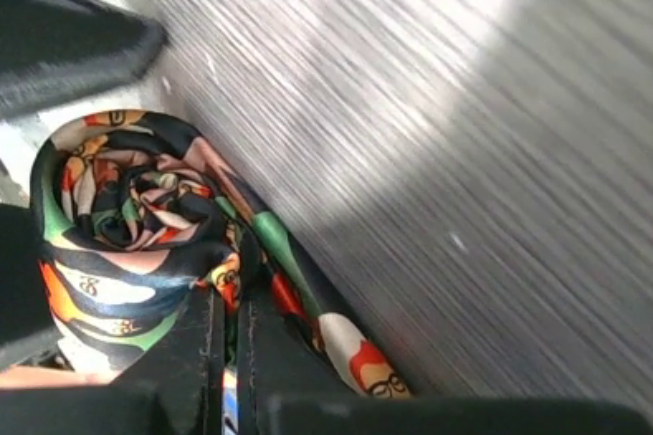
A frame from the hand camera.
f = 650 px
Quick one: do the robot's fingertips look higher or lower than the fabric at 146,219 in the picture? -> Lower.
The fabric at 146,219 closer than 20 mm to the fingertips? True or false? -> False.
